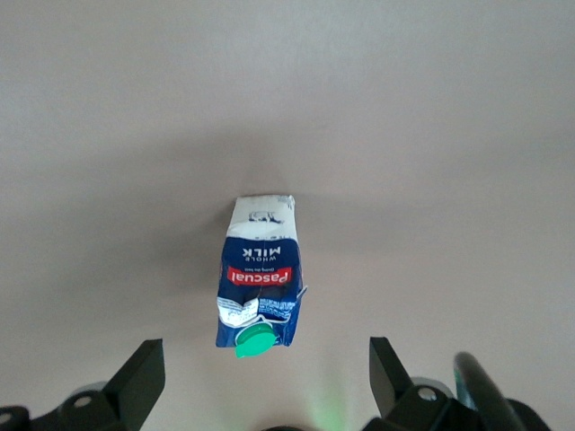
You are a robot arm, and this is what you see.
Which of point (430,387) or point (286,48) is the shorter distance from the camera?
=> Point (430,387).
which is nearer, point (474,214) or point (266,63)
=> Point (266,63).
What's the depth of point (459,154) in this frame? (in inches)
=> 17.6 inches.
Can you measure point (459,154) to point (286,48)? (in inches)
=> 10.1 inches.
Is the gap between the camera and point (45,123) smaller than 23 inches?
=> Yes.
Camera distance of point (22,153)? (in inches)
=> 15.8 inches.
From point (45,123), how far is point (474,214)? (in inches)
=> 21.7 inches.
I'd like to know the distance between point (430,387) and point (22,153). (in inches)
=> 18.8 inches.
